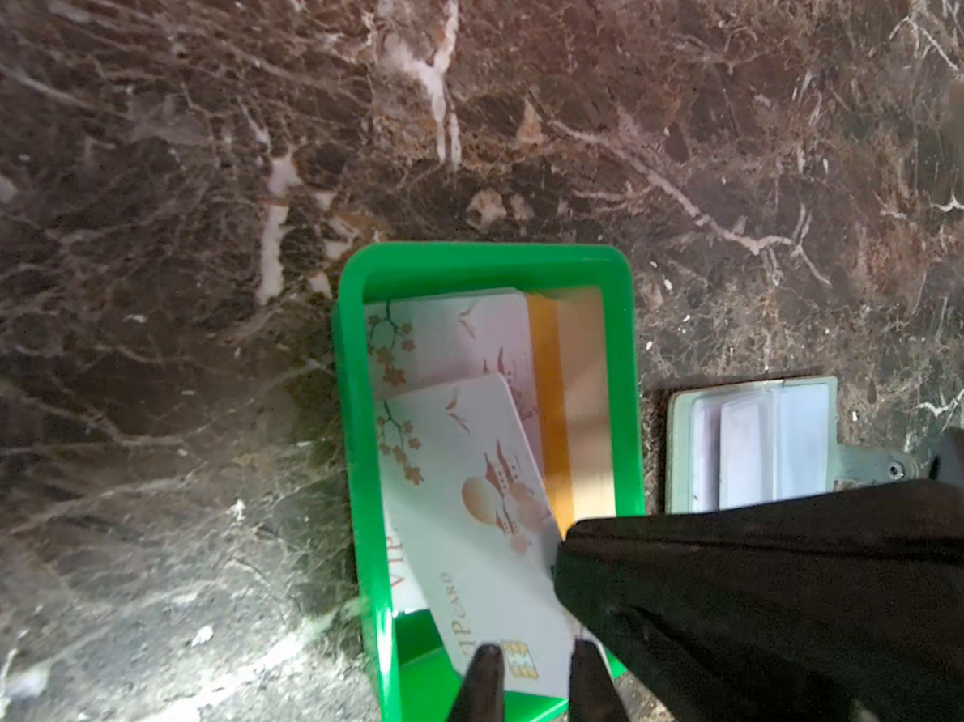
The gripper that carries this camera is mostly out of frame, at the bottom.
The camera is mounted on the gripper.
Operator: Hey, is the hand aimed at the bright green plastic tray @ [415, 651] to within about 50 mm? Answer yes or no.
Robot: No
Operator: how far is the bright green plastic tray @ [415, 651] in front of gripper along the direction its pointing
Robot: 57 mm
